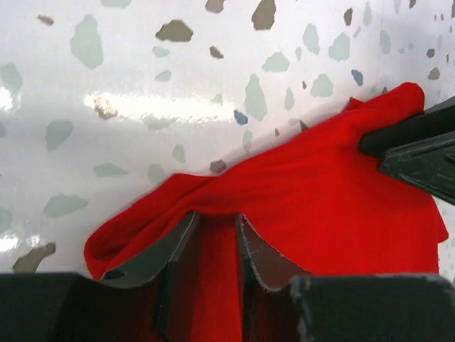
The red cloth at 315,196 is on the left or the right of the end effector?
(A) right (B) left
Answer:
(A)
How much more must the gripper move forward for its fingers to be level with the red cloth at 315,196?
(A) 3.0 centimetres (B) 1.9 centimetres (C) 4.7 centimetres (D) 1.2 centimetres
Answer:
(A)
